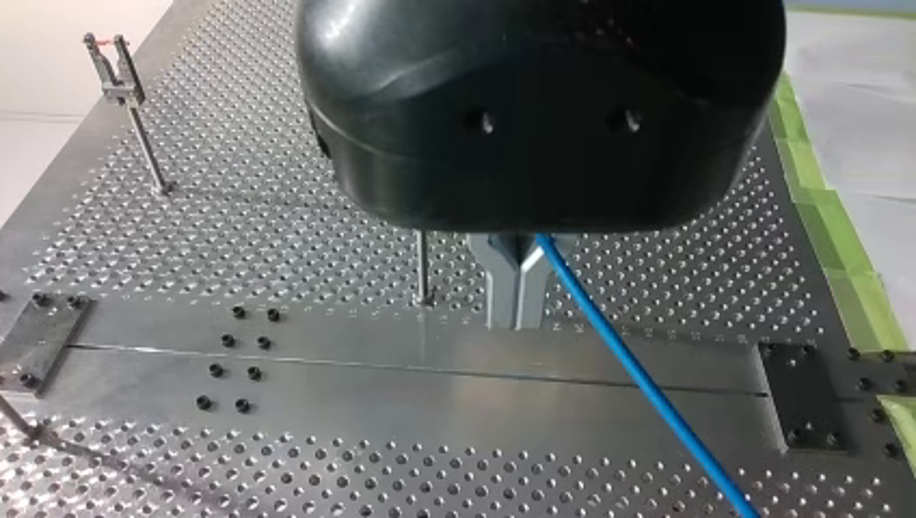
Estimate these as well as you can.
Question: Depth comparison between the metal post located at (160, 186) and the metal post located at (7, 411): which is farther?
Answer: metal post located at (160, 186)

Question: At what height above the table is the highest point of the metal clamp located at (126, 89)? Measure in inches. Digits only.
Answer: 6.5

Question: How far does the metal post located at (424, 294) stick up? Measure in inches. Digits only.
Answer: 2.6

